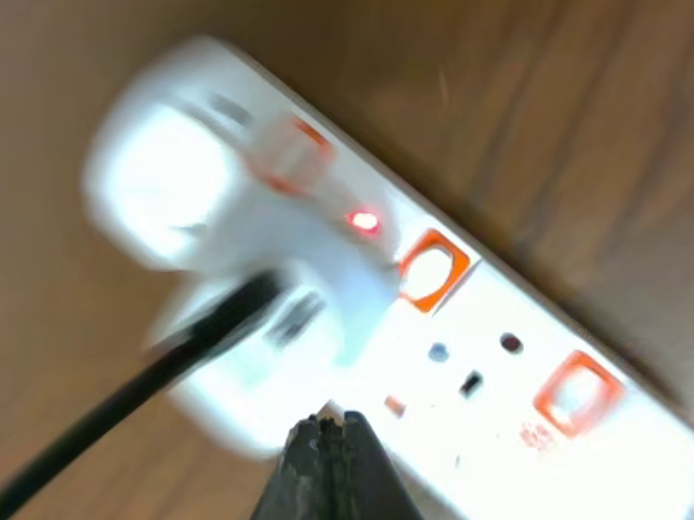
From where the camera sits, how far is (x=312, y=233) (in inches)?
5.60

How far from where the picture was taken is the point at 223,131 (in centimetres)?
17.0

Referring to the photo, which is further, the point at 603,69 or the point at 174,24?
the point at 174,24

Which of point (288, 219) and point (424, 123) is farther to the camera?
point (424, 123)

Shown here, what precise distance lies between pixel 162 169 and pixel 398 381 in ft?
0.329

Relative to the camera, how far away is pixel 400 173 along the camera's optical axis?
7.40 inches

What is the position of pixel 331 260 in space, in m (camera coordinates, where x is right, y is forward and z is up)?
(-0.004, 0.140, 0.000)

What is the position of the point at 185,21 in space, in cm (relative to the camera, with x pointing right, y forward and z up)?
(-5.8, 19.7, 8.6)

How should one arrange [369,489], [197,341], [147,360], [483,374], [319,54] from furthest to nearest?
1. [147,360]
2. [319,54]
3. [483,374]
4. [197,341]
5. [369,489]

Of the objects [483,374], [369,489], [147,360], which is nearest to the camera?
[369,489]

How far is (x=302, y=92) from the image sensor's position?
191mm

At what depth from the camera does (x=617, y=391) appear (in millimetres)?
165

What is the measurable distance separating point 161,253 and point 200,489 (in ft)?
0.380

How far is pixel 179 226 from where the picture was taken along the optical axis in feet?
0.580

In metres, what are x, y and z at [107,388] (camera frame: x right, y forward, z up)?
(-0.106, 0.240, -0.057)

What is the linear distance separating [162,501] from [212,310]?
154 millimetres

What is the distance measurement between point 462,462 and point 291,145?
0.366 ft

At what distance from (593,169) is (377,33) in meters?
0.080

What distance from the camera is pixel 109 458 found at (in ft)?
0.813

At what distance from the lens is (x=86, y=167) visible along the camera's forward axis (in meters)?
0.220

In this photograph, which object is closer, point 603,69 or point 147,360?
point 603,69

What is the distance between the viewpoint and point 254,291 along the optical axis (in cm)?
13.8

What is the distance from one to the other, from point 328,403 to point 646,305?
0.105 m
